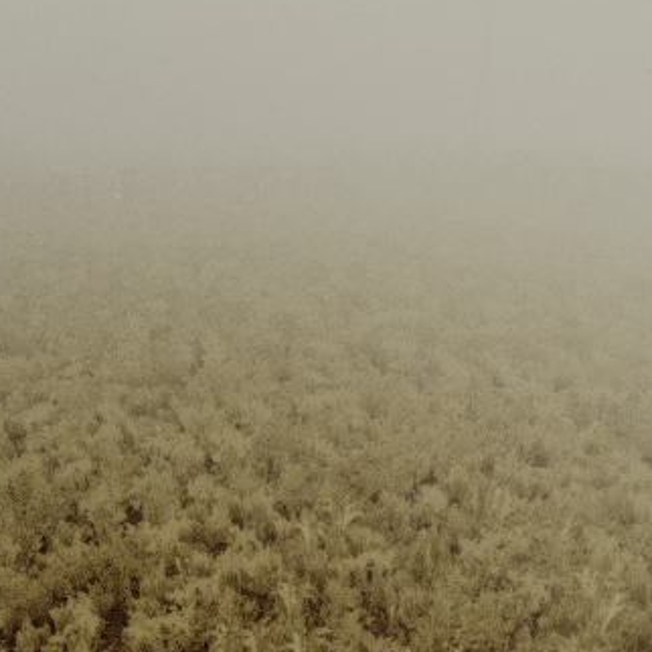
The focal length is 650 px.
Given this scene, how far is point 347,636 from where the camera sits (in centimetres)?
587

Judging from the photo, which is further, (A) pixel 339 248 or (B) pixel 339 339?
(A) pixel 339 248

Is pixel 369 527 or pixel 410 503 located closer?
pixel 369 527

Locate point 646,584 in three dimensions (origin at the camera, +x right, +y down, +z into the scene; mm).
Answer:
(3128, 2581, 6799)

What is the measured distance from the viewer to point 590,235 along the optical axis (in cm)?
2394

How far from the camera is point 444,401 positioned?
10333mm

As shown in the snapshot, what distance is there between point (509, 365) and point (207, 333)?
5.76 m

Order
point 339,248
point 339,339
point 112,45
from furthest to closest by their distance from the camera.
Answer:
point 112,45
point 339,248
point 339,339

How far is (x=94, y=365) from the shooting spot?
1099 centimetres

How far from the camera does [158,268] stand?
18.4 m

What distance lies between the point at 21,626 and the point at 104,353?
5.79 m

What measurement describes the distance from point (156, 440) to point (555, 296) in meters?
11.4

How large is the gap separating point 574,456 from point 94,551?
6308 mm

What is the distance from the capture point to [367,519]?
25.1 ft

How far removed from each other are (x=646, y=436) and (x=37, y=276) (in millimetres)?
14267

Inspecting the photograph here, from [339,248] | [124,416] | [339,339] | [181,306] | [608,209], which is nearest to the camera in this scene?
[124,416]

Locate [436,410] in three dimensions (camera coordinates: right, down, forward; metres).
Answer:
(1.60, 1.29, 10.01)

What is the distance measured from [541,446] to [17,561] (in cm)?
722

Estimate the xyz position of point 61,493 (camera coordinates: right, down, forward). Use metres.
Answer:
(-3.22, 2.04, 7.43)

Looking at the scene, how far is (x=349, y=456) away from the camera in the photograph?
8816 millimetres

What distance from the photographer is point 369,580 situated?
7.00 metres
